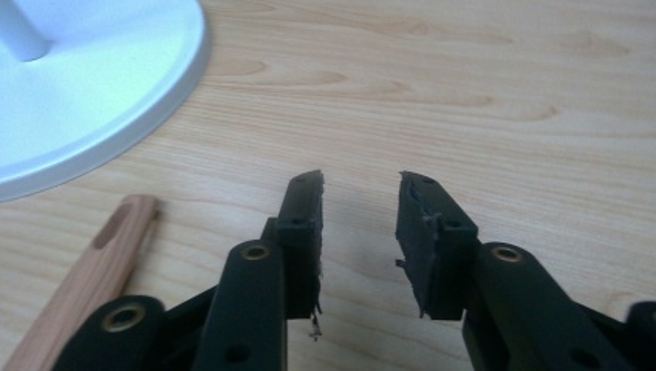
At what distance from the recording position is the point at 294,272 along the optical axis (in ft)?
0.26

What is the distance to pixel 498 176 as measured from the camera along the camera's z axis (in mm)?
160

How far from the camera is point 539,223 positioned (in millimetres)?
146

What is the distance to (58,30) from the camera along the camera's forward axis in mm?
222

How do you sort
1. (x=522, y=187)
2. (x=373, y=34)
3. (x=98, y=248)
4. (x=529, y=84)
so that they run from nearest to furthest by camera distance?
1. (x=98, y=248)
2. (x=522, y=187)
3. (x=529, y=84)
4. (x=373, y=34)

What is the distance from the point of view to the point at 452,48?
0.21 metres

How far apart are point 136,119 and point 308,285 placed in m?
0.15

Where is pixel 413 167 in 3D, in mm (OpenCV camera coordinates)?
(43, -9, 164)

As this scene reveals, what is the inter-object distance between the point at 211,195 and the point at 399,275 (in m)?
0.09

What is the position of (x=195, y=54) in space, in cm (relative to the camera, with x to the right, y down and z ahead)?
(-7.9, -7.9, 20.1)

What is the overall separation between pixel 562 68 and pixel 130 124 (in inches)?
9.71

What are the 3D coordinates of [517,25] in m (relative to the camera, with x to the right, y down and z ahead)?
(0.128, -0.108, 0.223)

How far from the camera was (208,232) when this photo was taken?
149 millimetres

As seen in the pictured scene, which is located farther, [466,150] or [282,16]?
[282,16]

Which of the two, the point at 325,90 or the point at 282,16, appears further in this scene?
the point at 282,16

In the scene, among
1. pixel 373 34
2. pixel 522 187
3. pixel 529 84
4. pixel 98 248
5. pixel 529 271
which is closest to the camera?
pixel 529 271

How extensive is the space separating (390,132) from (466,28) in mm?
108

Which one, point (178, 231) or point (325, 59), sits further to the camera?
point (325, 59)

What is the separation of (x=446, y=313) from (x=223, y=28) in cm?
22.9

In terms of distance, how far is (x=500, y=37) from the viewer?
216 mm

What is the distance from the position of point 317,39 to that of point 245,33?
0.166 feet

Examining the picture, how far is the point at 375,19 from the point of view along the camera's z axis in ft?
0.76

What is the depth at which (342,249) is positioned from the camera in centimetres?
14.3
